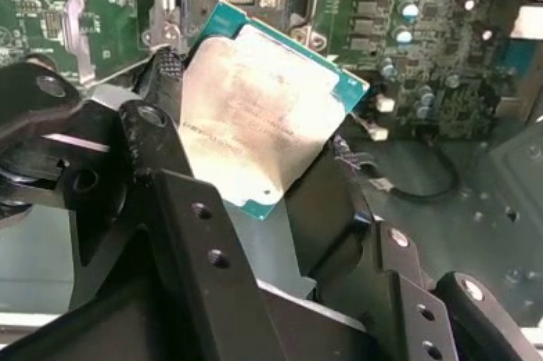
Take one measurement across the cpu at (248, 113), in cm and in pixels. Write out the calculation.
Real size ~ 4.2 cm
Endpoints: (183, 75), (318, 154)
Size in the image = sqrt((318 - 183)**2 + (154 - 75)**2) = 156 px
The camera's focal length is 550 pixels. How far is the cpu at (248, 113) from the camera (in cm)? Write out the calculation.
Distance = focal length * real size / size in the image = 550 * 4.2 / 156 = 14.8 cm
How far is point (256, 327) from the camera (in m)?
0.070
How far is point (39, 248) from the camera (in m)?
0.261
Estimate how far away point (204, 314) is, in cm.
6.7
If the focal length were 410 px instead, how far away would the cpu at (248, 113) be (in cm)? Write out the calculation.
Distance = focal length * real size / size in the image = 410 * 4.2 / 156 = 11.0 cm
